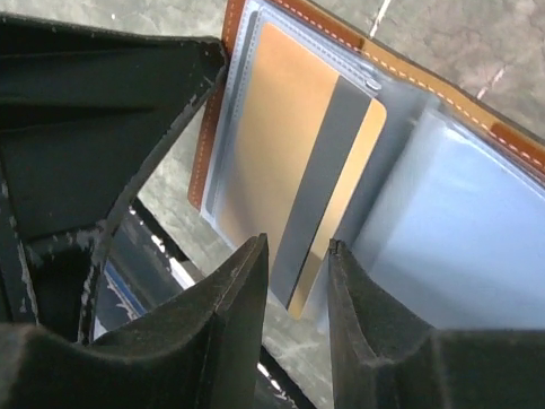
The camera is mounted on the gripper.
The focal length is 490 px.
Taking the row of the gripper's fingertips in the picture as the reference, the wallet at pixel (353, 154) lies above it.
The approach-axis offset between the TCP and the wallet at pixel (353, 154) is 0.7in.
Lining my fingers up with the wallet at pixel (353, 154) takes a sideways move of 0.7in to the right.
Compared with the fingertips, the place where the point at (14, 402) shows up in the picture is lower.
